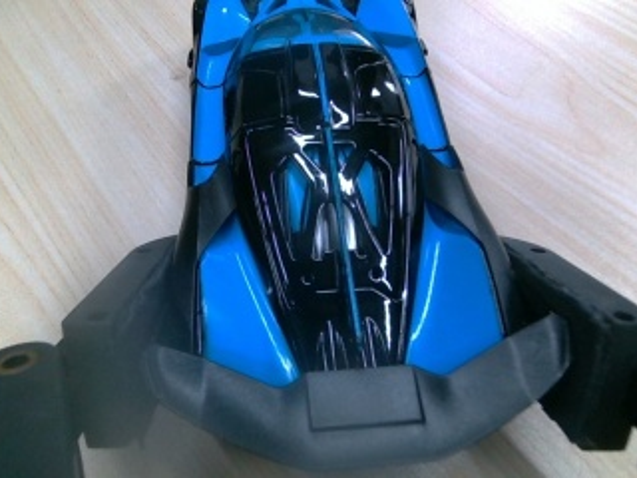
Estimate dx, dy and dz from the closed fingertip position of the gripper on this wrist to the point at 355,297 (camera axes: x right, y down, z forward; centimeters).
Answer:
(0.3, 0.3, -4.4)

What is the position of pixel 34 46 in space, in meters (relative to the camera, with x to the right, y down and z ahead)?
(-0.105, -0.071, 0.153)

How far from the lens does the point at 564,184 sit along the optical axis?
0.13m

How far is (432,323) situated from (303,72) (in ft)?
0.18

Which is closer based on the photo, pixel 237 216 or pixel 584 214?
pixel 237 216

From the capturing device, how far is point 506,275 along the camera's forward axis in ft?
0.25

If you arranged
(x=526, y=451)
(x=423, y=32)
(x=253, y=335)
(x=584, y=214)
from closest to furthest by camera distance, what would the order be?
1. (x=253, y=335)
2. (x=526, y=451)
3. (x=584, y=214)
4. (x=423, y=32)

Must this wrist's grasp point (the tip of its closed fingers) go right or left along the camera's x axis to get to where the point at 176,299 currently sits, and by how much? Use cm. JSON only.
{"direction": "left", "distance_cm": 2.7}

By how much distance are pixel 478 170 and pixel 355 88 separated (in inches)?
2.42

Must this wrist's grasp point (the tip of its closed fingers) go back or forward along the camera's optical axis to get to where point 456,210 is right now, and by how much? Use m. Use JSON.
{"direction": "back", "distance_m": 0.034}

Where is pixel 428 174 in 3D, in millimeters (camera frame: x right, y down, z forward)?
(21, -12, 83)

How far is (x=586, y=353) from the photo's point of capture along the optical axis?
6.6 centimetres

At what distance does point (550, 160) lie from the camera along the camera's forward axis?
0.13 m

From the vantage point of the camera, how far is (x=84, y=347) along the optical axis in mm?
60

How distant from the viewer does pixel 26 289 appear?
0.11 m

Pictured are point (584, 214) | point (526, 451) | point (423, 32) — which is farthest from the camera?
point (423, 32)

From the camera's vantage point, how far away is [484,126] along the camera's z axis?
14.0 centimetres

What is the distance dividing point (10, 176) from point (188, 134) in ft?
0.18

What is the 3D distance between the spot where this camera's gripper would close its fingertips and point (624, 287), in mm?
75

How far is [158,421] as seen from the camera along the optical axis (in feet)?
0.29

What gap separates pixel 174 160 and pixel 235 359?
8.4 cm

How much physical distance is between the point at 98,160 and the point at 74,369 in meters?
0.09

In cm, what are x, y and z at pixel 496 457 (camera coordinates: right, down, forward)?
(3.8, 4.6, 9.3)

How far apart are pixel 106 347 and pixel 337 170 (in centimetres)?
4.7

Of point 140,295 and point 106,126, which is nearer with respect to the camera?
point 140,295

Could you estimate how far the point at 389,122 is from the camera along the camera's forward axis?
84 mm

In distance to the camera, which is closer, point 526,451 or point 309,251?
point 309,251
